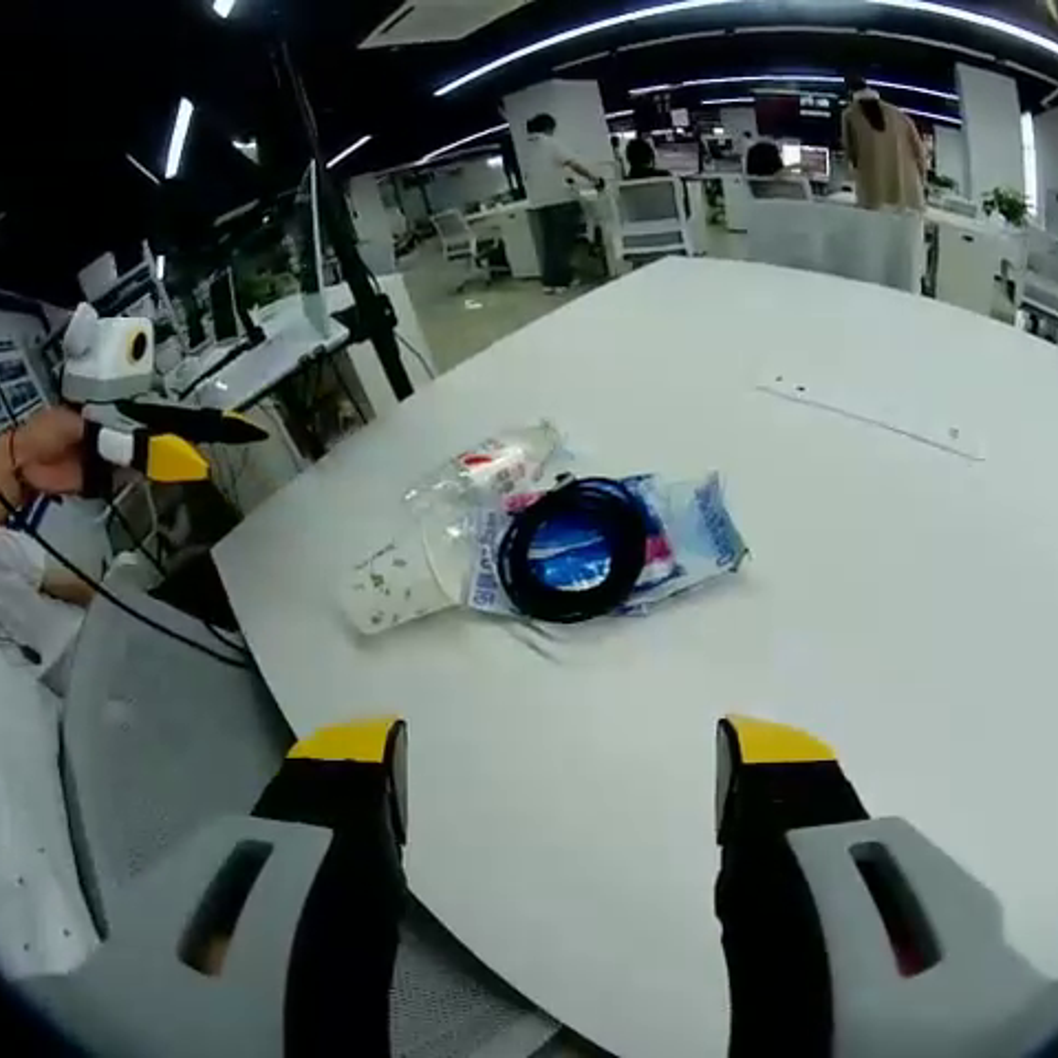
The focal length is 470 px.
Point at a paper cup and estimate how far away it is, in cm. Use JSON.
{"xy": [391, 589], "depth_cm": 31.4}
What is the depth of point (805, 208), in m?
0.836
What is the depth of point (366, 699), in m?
0.305
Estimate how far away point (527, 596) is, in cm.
32.4
